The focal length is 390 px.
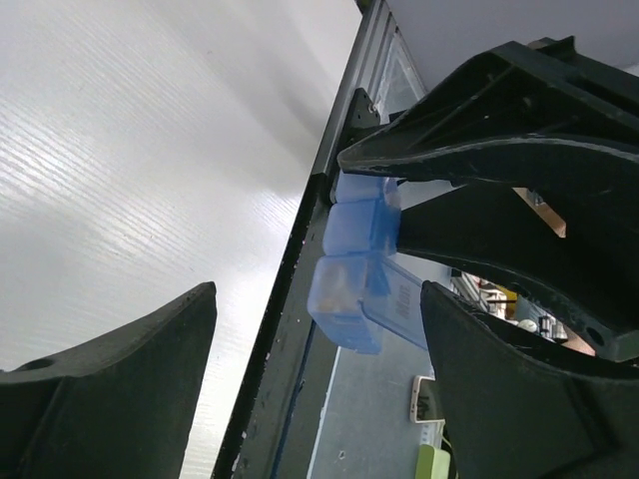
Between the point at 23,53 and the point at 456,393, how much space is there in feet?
1.009

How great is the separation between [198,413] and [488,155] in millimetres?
318

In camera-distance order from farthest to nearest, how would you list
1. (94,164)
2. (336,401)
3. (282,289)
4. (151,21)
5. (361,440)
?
(361,440) → (336,401) → (282,289) → (151,21) → (94,164)

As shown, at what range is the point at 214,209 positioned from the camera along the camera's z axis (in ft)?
1.178

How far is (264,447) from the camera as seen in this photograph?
0.397 m

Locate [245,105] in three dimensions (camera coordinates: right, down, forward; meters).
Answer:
(-0.079, -0.139, 0.394)

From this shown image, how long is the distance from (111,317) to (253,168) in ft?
0.641

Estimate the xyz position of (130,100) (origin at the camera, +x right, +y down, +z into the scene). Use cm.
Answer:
(-14.8, -10.9, 29.7)

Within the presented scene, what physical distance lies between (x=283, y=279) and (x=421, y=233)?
270mm

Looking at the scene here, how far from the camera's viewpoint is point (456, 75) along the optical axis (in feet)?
0.546

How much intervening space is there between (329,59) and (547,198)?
1.411 feet

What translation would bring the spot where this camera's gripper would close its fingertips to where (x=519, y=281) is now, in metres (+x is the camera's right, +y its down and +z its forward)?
(0.084, -0.001, 0.013)

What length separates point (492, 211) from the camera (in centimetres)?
18.5

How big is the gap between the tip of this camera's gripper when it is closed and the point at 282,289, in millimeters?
294

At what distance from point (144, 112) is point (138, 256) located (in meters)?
0.114

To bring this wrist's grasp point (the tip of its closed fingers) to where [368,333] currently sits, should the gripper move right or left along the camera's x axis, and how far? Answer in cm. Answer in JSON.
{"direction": "right", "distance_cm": 1.9}

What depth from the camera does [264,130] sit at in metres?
0.416

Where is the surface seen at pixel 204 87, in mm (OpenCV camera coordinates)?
(-108, -142, 354)

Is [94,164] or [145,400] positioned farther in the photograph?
[94,164]

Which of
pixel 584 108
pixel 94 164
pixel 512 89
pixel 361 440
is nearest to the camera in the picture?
pixel 584 108

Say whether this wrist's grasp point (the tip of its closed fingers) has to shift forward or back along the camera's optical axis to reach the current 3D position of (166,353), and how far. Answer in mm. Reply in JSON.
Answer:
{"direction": "back", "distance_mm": 50}

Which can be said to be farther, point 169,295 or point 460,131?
point 169,295

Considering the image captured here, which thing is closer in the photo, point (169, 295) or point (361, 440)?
point (169, 295)

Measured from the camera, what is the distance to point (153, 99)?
0.312 meters

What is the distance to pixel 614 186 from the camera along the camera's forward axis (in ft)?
0.332

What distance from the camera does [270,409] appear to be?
0.407 metres

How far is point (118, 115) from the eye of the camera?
11.39 inches
